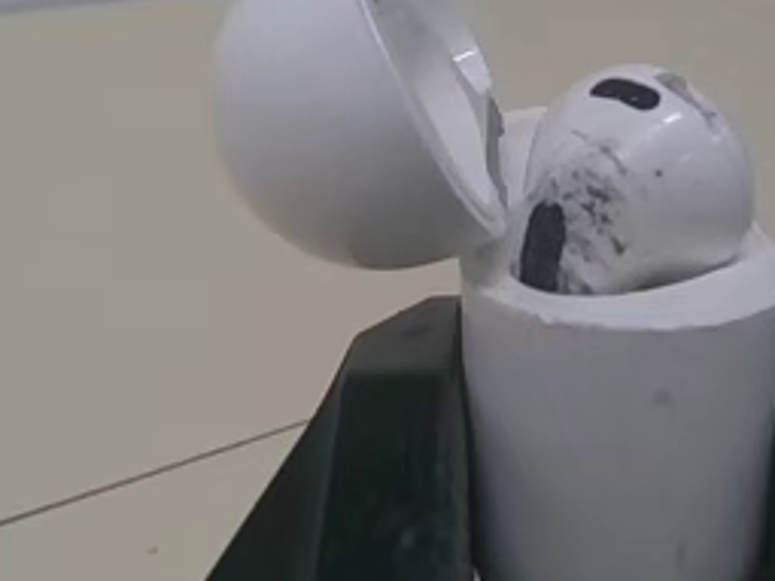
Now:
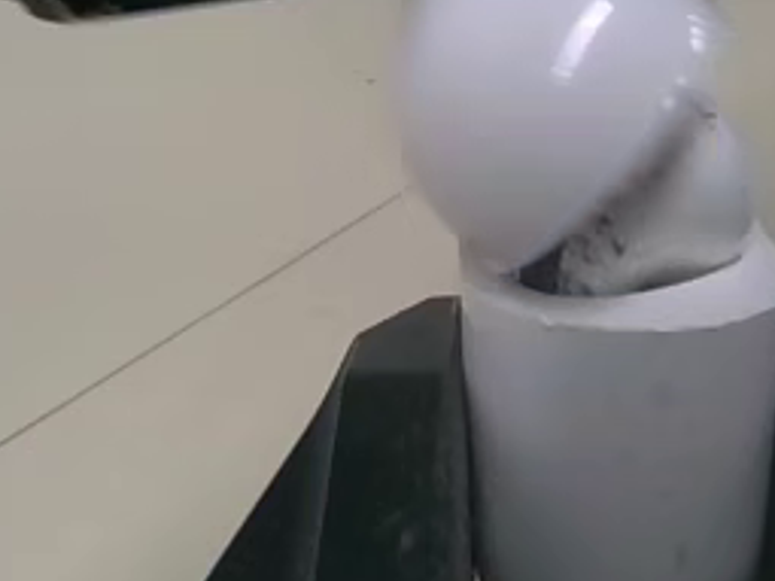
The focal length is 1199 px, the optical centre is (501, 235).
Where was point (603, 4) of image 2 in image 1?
moved
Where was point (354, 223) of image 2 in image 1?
out of view
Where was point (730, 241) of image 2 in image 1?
moved
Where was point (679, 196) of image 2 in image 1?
moved
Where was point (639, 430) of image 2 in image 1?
moved
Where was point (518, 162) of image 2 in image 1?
moved
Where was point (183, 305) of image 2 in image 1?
hidden
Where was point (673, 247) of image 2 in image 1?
moved
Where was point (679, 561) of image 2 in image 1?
on the gripper
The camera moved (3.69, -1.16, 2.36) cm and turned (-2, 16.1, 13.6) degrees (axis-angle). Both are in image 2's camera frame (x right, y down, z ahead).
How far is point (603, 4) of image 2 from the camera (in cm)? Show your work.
In image 1: it moved, so can't triangulate
Depth ≈ 6.7 cm
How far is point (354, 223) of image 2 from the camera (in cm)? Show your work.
In image 1: out of view, so can't triangulate
Depth ≈ 35.7 cm
